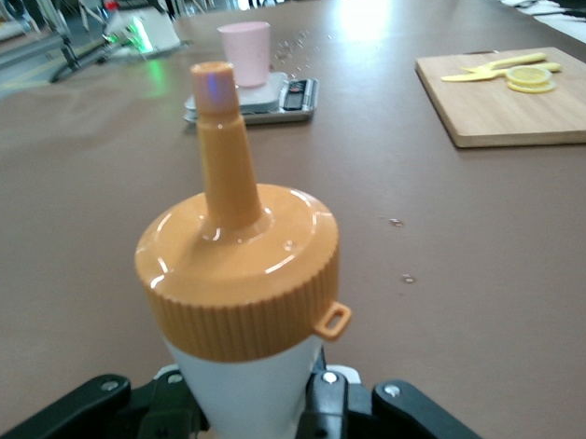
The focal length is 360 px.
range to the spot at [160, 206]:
16 inches
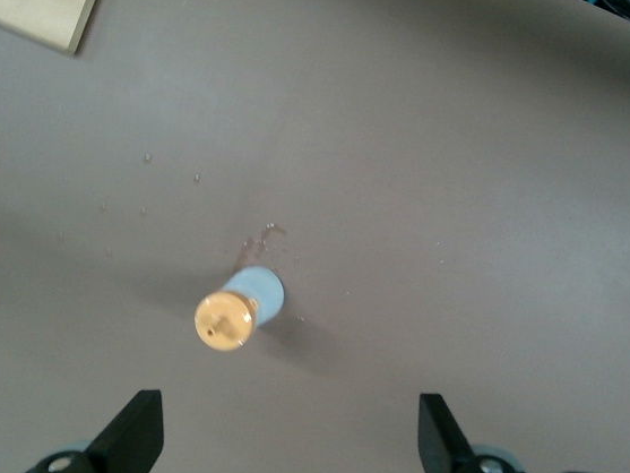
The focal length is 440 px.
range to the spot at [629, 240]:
21 inches
